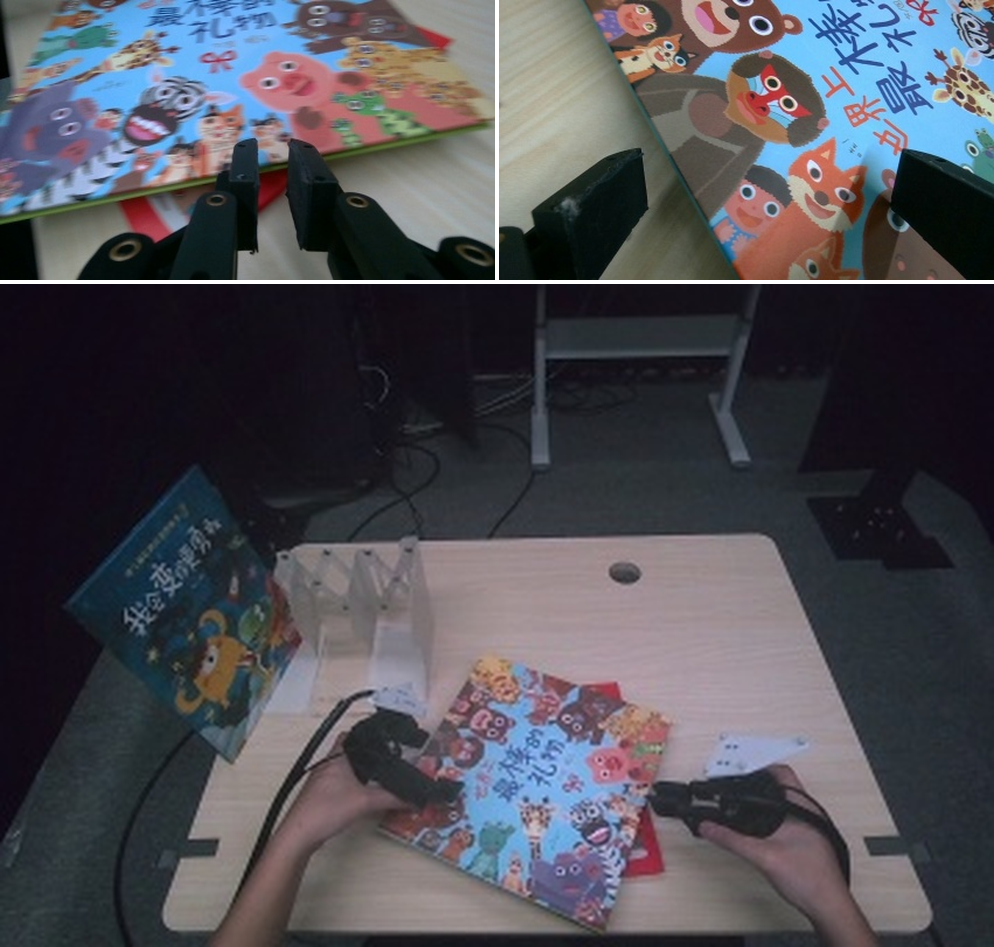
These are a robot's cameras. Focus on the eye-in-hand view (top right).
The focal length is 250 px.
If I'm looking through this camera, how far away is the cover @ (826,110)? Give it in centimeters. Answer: 9.5 cm
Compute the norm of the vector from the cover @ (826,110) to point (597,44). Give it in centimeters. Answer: 11.7 cm
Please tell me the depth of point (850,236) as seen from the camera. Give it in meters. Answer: 0.079 m
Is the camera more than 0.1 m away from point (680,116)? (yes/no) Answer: no
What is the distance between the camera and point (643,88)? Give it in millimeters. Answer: 82 mm
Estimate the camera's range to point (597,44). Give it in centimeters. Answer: 12.8 cm
